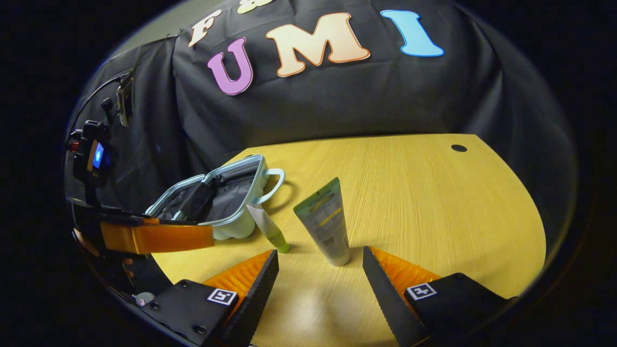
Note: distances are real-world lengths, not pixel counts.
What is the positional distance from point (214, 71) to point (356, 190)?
879 millimetres

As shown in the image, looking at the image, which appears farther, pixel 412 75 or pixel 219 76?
pixel 219 76

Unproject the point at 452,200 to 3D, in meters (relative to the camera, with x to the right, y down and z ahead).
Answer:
(0.292, 0.060, 0.253)

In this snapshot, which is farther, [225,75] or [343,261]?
[225,75]

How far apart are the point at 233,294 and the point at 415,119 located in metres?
0.700

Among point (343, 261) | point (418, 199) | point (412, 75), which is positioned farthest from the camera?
point (412, 75)

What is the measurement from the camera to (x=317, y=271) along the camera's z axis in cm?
23.2

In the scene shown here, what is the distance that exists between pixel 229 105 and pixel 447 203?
0.926m

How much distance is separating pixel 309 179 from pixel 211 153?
2.626 ft

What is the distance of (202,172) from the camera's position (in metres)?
1.067

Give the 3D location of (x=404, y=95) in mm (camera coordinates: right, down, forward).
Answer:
(335, -319, 479)

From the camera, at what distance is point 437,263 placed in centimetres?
16.8

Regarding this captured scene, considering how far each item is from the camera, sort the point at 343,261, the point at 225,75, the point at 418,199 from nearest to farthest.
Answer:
the point at 343,261 → the point at 418,199 → the point at 225,75

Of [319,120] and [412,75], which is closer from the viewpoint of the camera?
[412,75]

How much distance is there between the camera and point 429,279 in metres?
0.069

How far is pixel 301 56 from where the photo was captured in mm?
506

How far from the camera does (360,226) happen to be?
0.289 metres

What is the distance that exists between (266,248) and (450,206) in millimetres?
380

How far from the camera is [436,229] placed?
0.219m

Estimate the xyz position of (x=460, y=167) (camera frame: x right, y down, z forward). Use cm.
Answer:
(39.8, -2.2, 32.0)

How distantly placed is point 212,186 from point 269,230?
391 mm

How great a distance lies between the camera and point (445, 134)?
1.616 feet

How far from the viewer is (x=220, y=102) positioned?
0.718 m
